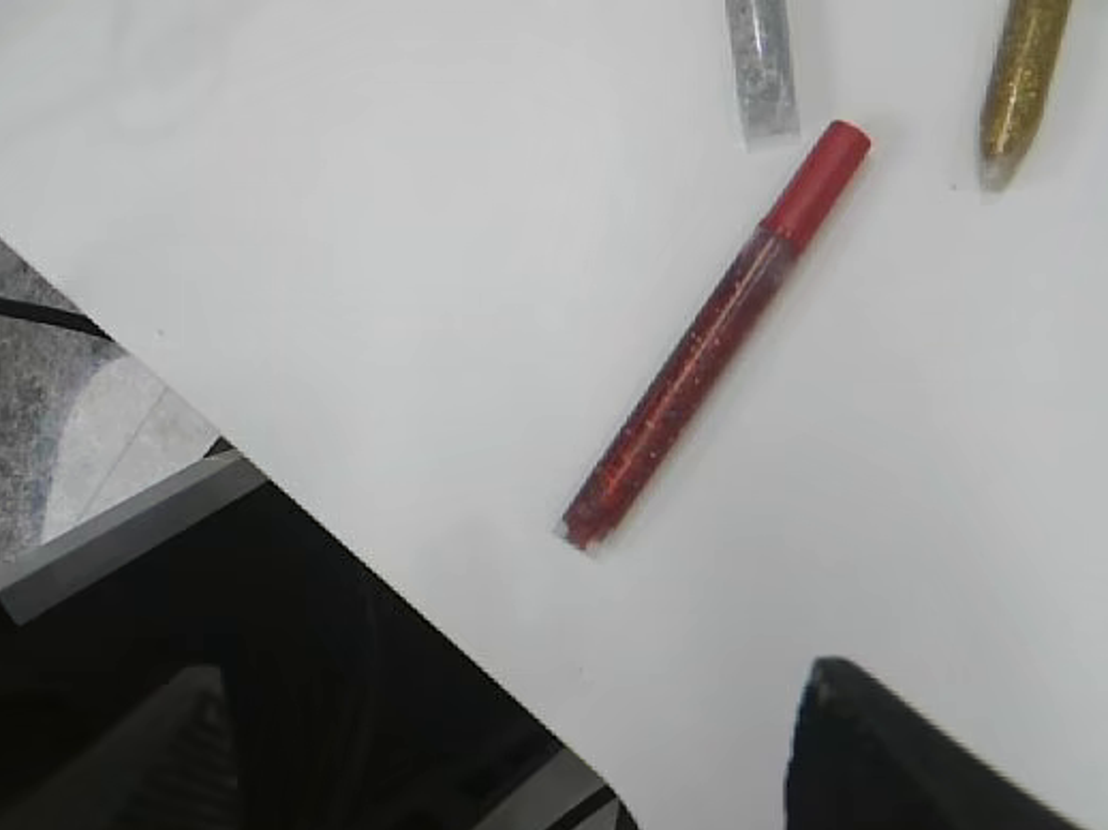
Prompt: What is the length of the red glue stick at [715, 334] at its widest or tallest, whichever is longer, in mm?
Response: 131

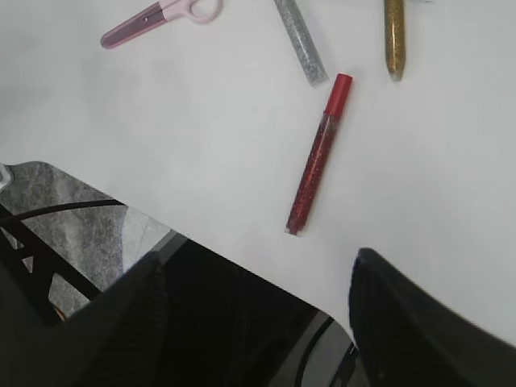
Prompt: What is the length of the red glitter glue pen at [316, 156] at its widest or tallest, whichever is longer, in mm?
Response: 129

